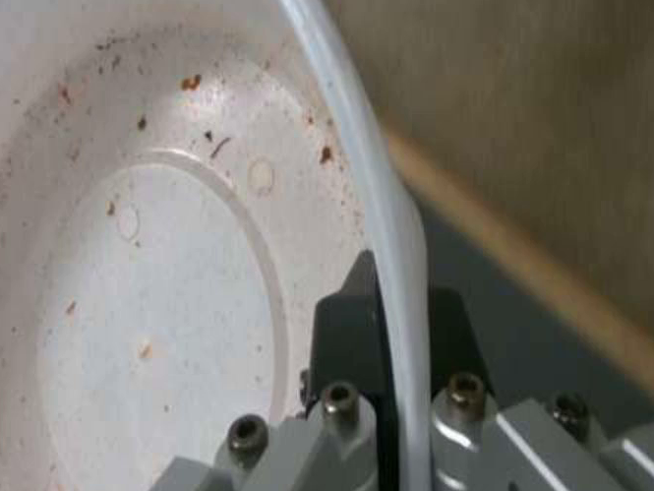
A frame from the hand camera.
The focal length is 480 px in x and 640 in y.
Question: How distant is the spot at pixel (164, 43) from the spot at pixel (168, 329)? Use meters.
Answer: The distance is about 0.075 m.

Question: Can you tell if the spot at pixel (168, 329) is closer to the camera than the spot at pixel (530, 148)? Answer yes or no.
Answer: yes

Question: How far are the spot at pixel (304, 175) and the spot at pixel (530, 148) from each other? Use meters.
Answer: approx 0.592 m

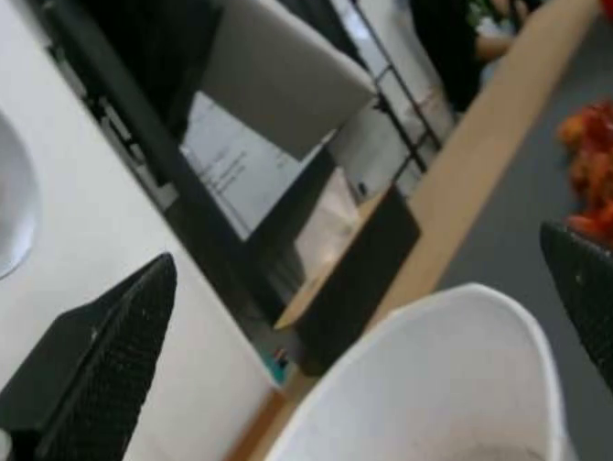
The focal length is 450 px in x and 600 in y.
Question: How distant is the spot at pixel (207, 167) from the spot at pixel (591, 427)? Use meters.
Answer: The distance is about 2.292 m.

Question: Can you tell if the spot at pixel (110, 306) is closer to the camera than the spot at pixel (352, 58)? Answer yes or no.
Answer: yes

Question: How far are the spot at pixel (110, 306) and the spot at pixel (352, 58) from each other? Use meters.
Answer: approx 0.997 m

